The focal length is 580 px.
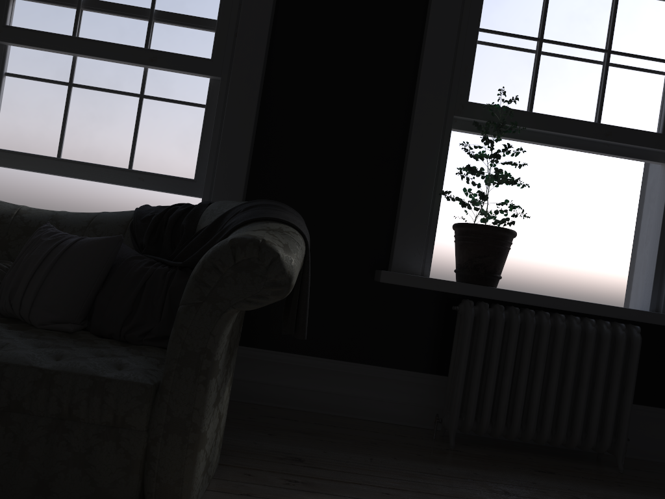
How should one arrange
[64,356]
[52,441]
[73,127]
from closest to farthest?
[52,441] < [64,356] < [73,127]

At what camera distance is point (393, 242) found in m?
3.48

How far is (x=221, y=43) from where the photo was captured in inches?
135

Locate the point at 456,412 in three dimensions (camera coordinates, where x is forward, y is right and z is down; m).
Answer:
(3.17, 0.69, 0.84)

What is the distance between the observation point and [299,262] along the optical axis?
198cm

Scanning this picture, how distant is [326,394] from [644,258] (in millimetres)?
2272

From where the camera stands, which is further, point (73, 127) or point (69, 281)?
point (73, 127)

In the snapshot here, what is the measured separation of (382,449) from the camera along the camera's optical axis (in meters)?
2.94

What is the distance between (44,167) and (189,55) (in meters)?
1.09

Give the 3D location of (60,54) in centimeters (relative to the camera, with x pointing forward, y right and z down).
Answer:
(346, -163, -124)

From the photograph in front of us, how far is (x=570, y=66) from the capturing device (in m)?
3.53

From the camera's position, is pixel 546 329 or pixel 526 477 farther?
pixel 546 329

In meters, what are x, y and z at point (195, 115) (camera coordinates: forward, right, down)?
(3.49, -0.83, -0.88)

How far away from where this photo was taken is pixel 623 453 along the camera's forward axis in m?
3.22

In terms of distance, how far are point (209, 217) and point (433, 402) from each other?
1826 mm

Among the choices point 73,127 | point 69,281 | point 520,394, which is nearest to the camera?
point 69,281

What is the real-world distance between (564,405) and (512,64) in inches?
80.2

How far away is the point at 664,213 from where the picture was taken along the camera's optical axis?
11.5 feet

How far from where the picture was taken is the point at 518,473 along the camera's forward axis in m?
2.91

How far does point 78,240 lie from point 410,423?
216 centimetres

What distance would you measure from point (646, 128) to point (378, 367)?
2.21 metres

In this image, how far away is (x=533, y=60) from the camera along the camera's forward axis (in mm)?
3518
